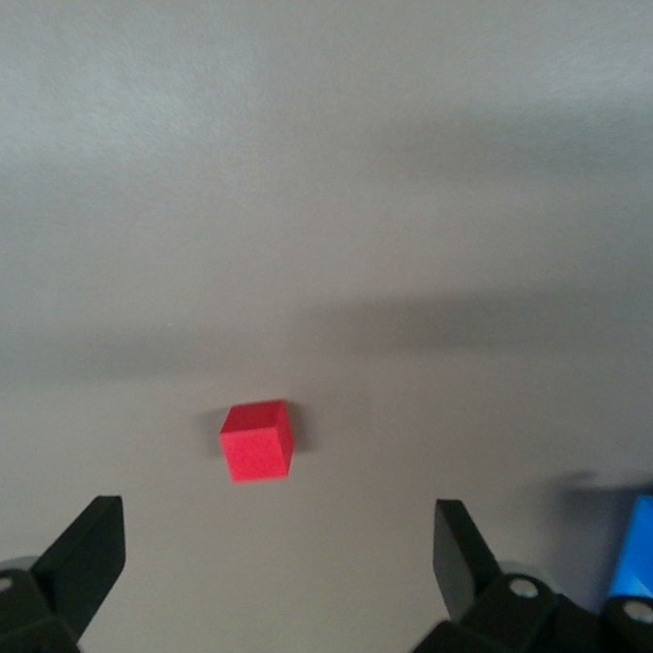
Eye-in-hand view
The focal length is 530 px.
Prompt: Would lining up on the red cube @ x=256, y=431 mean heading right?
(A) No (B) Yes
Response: (A) No

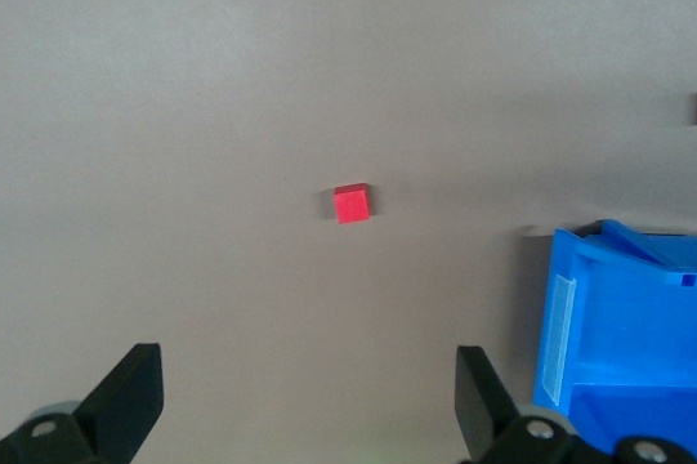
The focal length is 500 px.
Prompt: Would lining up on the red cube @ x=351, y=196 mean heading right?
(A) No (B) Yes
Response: (B) Yes

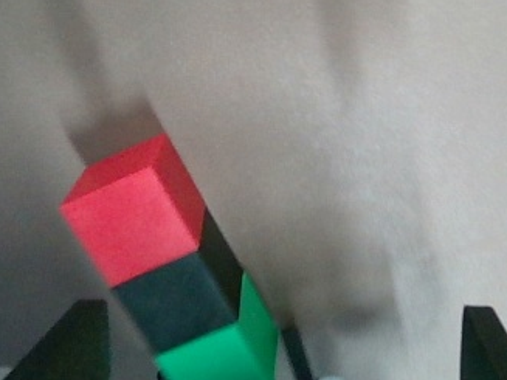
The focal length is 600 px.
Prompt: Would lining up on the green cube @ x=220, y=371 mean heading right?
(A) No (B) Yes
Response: (A) No

